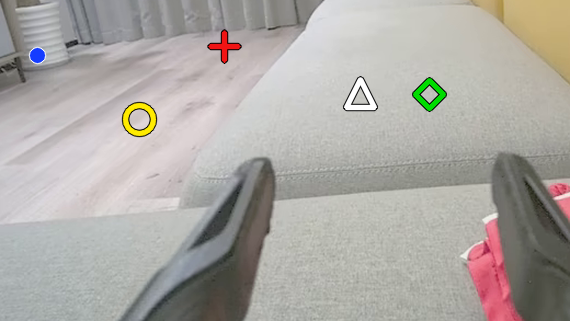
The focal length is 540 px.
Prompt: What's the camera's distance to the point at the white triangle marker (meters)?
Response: 0.761 m

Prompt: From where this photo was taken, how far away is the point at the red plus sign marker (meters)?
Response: 3.296 m

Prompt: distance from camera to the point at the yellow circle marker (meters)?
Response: 2.118 m

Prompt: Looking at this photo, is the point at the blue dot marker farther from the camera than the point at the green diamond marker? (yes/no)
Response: yes

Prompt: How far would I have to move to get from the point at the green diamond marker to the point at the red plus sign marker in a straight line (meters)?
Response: 2.698 m

